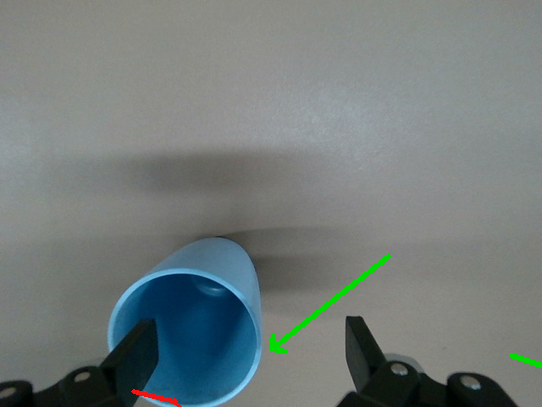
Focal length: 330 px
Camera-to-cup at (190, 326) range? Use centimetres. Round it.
23
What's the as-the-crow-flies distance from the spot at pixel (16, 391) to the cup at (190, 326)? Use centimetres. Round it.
14
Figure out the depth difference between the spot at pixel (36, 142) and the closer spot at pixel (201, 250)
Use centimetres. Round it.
5
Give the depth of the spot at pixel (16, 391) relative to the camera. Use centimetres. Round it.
10
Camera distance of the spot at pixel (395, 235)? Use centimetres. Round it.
27
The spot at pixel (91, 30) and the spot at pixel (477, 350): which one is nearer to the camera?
spot at pixel (91, 30)
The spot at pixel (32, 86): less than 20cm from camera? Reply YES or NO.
NO
